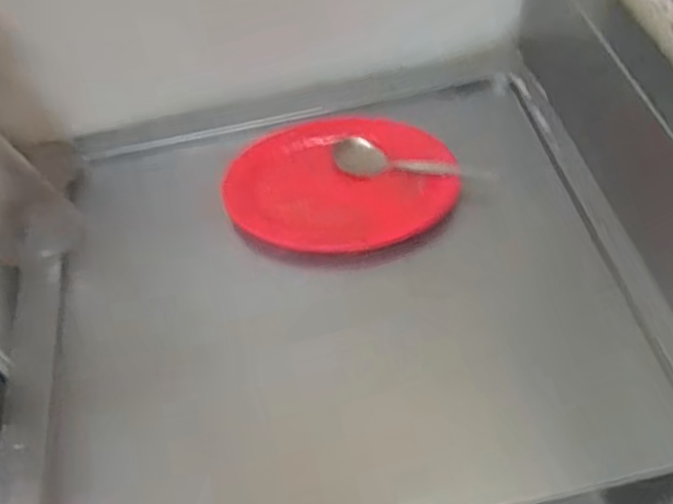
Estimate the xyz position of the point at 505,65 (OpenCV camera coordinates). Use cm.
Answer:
(22.5, -24.7, 85.3)

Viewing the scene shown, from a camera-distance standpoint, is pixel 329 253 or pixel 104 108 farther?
pixel 104 108

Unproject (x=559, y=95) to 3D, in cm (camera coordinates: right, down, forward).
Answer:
(27.8, -19.5, 80.2)

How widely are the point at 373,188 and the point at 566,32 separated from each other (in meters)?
0.291

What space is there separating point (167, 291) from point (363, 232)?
25.3 centimetres

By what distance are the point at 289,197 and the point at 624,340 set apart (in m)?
0.414

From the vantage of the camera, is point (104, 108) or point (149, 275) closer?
point (149, 275)

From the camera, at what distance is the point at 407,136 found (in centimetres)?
84.9

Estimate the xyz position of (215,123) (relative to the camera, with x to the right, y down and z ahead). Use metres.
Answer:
(-0.166, -0.176, 0.884)

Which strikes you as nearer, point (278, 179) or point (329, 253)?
point (329, 253)

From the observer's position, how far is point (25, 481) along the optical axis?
2.047 ft

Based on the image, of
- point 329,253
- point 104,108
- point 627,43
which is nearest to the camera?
point 627,43

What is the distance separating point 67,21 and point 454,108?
1.675ft

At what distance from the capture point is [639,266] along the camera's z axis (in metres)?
0.673

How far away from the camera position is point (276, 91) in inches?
36.10

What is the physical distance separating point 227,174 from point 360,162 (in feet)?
0.561

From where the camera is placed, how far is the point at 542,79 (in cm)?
82.1

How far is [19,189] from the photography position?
81.9 cm

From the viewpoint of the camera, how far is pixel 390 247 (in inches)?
29.20

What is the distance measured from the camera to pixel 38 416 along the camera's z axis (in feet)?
2.154

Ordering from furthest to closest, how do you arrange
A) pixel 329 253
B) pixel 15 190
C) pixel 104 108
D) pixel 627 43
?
pixel 104 108, pixel 15 190, pixel 329 253, pixel 627 43

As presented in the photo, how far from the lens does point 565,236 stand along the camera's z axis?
726 mm

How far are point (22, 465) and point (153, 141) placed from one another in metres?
0.447
